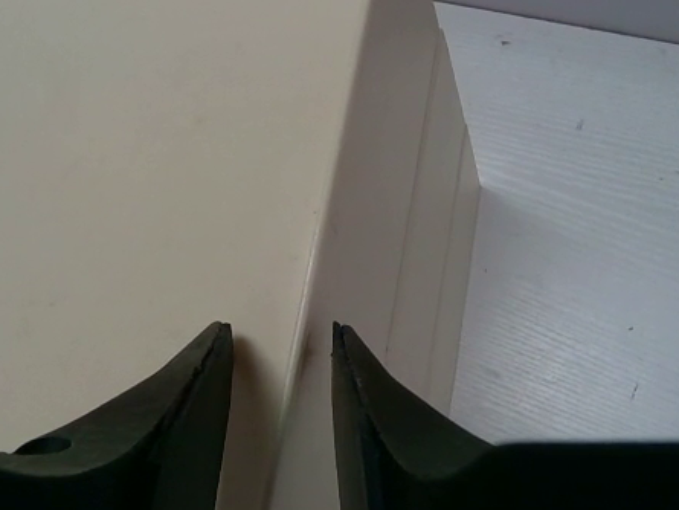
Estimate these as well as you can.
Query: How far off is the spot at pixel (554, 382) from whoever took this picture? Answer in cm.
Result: About 34.2 cm.
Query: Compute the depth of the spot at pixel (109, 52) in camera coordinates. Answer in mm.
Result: About 191 mm.
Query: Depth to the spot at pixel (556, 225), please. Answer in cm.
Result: About 36.7 cm.
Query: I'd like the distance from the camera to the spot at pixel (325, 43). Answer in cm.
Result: About 16.4 cm.
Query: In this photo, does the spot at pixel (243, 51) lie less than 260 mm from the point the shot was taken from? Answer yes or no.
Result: Yes.
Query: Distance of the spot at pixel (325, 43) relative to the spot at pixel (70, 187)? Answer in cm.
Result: About 8.8 cm.
